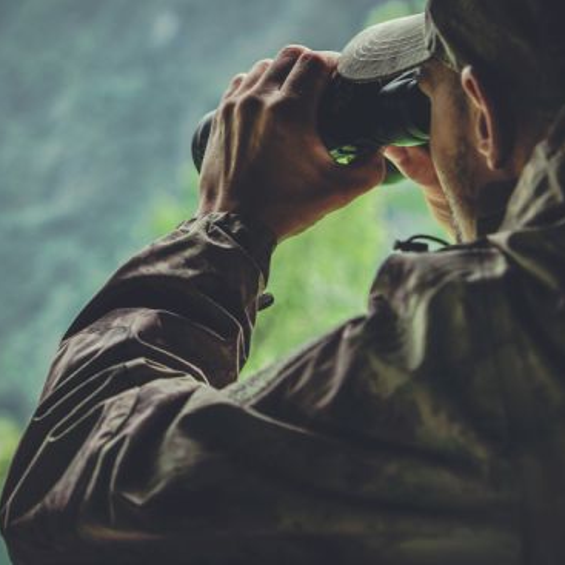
How far does the cap brim lie from the point of view of this shot?
[a] 51.9 cm
[b] 97.6 cm
Answer: b
How far does the binoculars at [357, 119] lie from the point of view of this shot?
[a] 100.7 cm
[b] 185.9 cm
Answer: a
How far does the point at [222, 419] lie from the point of view of this shot?
[a] 13.8 cm
[b] 81.7 cm
[c] 45.1 cm
[d] 25.0 cm
Answer: b
How far does the point at [334, 367] lie from the point of view of this shot?
[a] 81.0 cm
[b] 176.0 cm
Answer: a
How far does the point at [502, 307] lie from the point of view of this shot?
[a] 78.2 cm
[b] 165.2 cm
[c] 737.4 cm
[d] 349.1 cm
Answer: a
How far does the point at [488, 276] lie from the point of view of this shot?
[a] 53.3 cm
[b] 78.9 cm
[c] 116.8 cm
Answer: b
dist the point at [334, 367] to the cap brim at [385, 50]?
[a] 51.0 cm
[b] 72.4 cm
[c] 25.4 cm
[d] 36.0 cm
Answer: c
